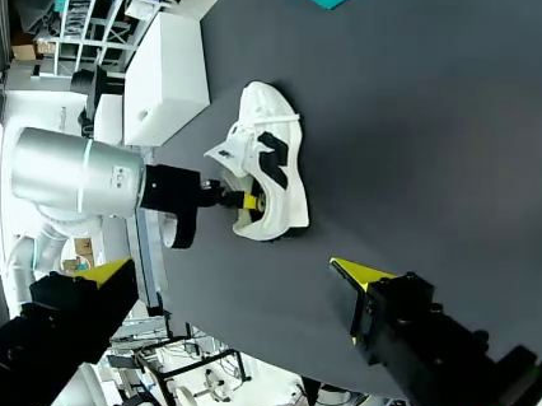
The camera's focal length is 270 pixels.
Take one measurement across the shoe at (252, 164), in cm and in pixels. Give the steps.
Physical span: about 13.8 cm
Endpoints: (224, 175), (299, 147)
Apparent span = sqrt((299 - 224)^2 + (175 - 147)^2) = 80 px
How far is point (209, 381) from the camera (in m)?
2.183
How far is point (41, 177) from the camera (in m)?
0.259
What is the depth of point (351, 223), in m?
0.374
